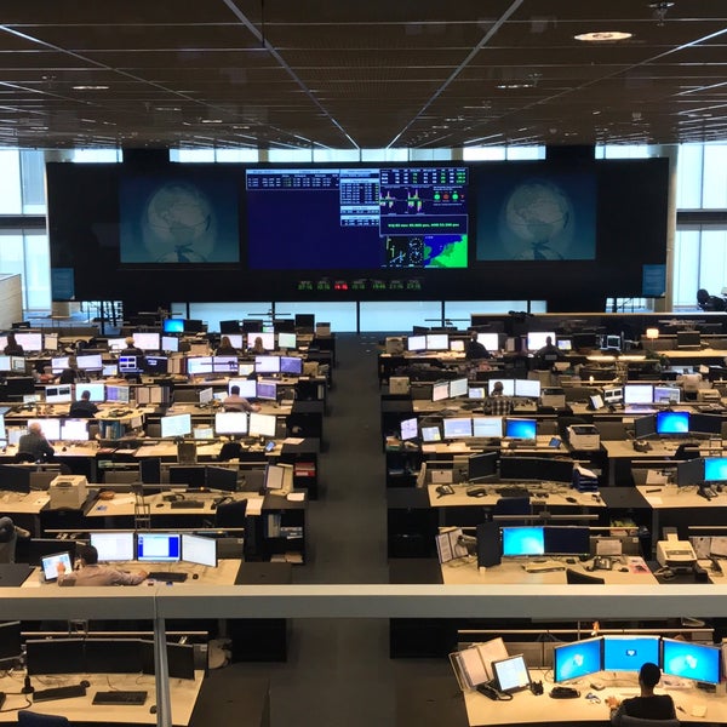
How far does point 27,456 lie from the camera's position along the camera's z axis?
10312 mm

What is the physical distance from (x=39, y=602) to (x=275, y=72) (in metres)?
4.73

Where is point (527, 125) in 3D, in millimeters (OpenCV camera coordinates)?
(2056, -2982, 12609)

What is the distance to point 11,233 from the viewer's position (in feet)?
88.1

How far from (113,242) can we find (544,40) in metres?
17.6

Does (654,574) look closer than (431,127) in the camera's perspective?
Yes

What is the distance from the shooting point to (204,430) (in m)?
11.2

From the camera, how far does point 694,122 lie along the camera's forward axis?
12.2 m

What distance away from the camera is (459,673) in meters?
5.97

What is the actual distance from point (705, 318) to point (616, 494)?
1188 cm

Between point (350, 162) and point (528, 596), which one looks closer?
point (528, 596)

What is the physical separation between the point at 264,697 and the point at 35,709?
4.29 ft

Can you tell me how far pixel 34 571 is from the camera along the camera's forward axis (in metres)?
7.47

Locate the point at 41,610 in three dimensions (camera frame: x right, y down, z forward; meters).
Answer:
(-0.61, 0.47, 1.92)

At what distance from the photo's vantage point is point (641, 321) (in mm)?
19672

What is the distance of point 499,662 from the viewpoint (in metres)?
5.91

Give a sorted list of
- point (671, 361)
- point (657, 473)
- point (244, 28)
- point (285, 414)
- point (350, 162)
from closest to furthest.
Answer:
1. point (244, 28)
2. point (657, 473)
3. point (285, 414)
4. point (671, 361)
5. point (350, 162)

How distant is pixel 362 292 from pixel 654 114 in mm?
10930

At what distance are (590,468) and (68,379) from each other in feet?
24.6

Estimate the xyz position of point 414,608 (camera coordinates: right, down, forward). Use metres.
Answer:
(0.10, 0.45, 1.86)

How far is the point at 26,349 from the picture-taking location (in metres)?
17.2

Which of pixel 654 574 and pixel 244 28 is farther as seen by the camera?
pixel 654 574

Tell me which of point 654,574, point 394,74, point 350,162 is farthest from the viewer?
point 350,162
